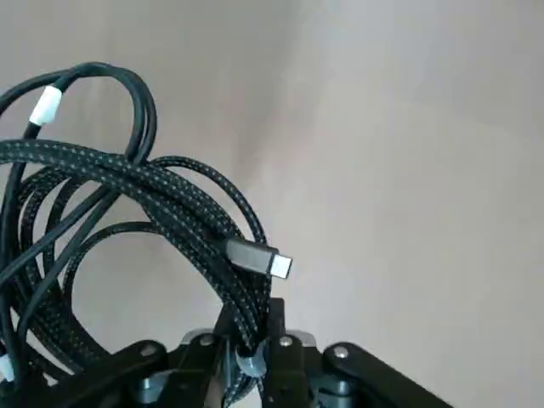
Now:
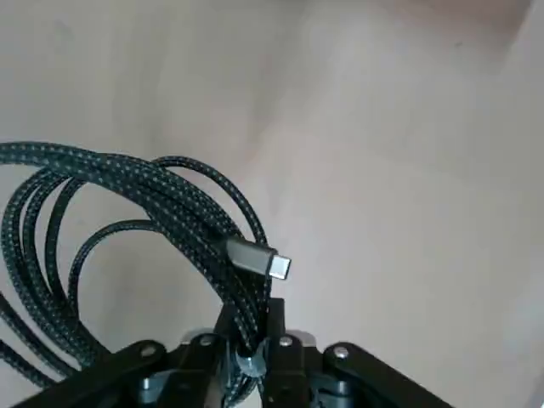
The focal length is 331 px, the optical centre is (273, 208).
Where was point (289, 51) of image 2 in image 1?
out of view
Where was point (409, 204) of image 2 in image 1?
[503, 167]
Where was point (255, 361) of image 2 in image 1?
moved
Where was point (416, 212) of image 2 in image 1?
[512, 177]
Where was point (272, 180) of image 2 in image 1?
[345, 140]
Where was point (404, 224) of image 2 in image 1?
[496, 191]
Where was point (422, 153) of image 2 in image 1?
[522, 104]
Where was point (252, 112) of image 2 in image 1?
[324, 56]
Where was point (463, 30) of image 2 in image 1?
out of view
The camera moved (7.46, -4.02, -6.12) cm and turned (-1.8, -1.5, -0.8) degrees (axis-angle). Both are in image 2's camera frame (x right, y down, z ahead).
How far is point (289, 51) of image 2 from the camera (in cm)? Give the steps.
In image 1: out of view, so can't triangulate
Depth ≈ 32.1 cm
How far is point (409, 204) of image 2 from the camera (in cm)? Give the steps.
In image 1: (503, 167)
Lens distortion: small
Without the rotation = (503, 167) rotated by (1.8, 1.5, 0.8) degrees = (518, 159)
Shift in x = 518 - 409 = 109 px
Pixels from centre = 518 - 273 = 245 px
Depth = (focal length * move right - pixels from centre * move ahead) / shift = (331 * 7.46 - 245 * (-6.12)) / 109 = (2469.26 - (-1499.4)) / 109 = 3968.66 / 109 = 36.4 cm
